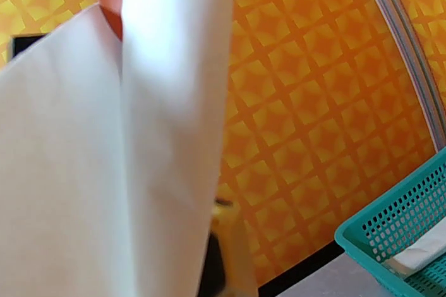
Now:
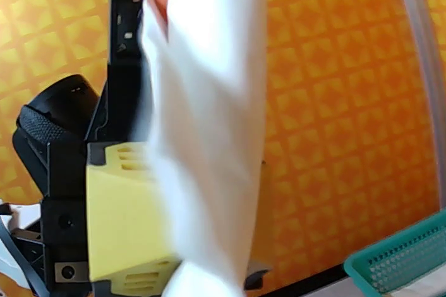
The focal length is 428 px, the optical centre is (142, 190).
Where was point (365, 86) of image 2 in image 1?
[324, 44]
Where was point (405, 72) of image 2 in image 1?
[364, 19]
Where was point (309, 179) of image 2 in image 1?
[285, 154]
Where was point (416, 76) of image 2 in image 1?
[378, 20]
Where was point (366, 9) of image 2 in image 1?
out of view
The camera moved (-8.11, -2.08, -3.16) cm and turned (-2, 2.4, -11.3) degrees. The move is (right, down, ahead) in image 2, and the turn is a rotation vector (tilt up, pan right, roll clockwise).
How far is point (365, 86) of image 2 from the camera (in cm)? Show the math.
In image 1: (324, 44)
Lens distortion: too large to triangulate
Depth by eye ≈ 70.0 cm
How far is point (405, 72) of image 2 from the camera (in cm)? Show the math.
In image 1: (364, 19)
Lens distortion: too large to triangulate
Depth by eye ≈ 69.1 cm
